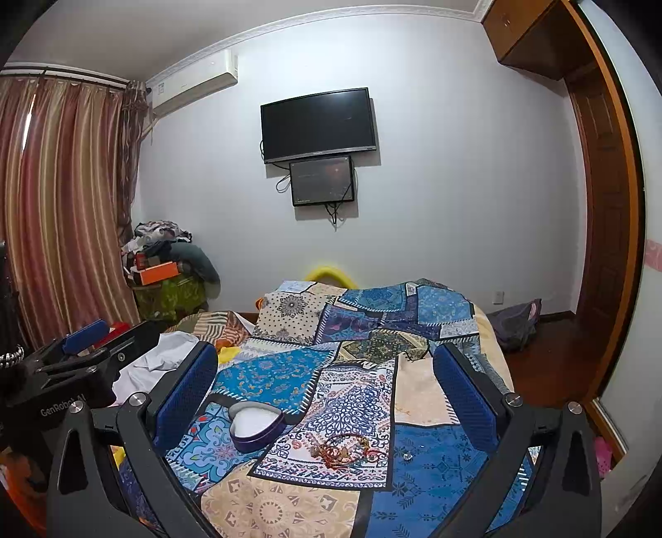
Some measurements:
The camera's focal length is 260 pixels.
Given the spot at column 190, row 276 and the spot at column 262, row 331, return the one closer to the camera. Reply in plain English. Between the spot at column 190, row 276 and the spot at column 262, row 331, the one that comes first in depth is the spot at column 262, row 331.
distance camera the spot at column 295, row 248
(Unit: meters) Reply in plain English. In this image, the depth of the spot at column 295, row 248 is roughly 1.74 m.
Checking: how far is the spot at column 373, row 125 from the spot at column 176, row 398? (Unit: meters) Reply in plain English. Straight-line distance, the spot at column 373, row 125 to the spot at column 176, row 398: 1.65 m.
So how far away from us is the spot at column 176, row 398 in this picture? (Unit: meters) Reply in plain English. The depth at the spot at column 176, row 398 is 0.07 m.
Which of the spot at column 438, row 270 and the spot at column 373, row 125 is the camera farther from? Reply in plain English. As for the spot at column 438, row 270 and the spot at column 373, row 125, the farther away is the spot at column 438, row 270.
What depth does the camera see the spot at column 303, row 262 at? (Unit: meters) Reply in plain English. In this image, the depth of the spot at column 303, row 262 is roughly 1.76 m.
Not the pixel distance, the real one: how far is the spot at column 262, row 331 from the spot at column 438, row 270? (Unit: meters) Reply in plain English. The estimated distance from the spot at column 438, row 270 to the spot at column 262, row 331 is 1.25 m.
